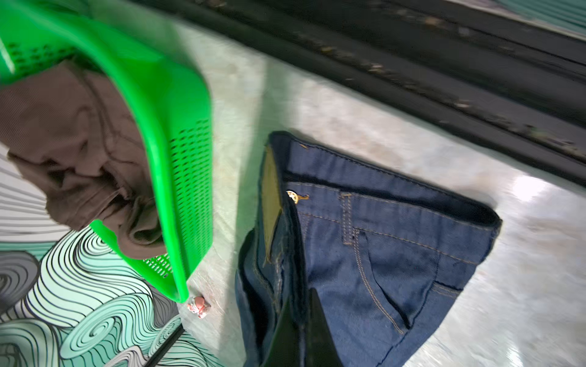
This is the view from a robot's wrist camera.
**Please tell me the depth of pixel (187, 132) as seen from the camera.
A) 9.7 cm
B) 45.2 cm
C) 20.9 cm
D) 4.5 cm**
C

**Is it more than 6 cm from the camera to pixel (493, 179)?
A) No
B) Yes**
B

**Which is further off, pixel (305, 66) or pixel (94, 105)?
A) pixel (305, 66)
B) pixel (94, 105)**
B

**For pixel (182, 208) and pixel (334, 135), whose distance to the camera is larger?
A) pixel (182, 208)
B) pixel (334, 135)**
A

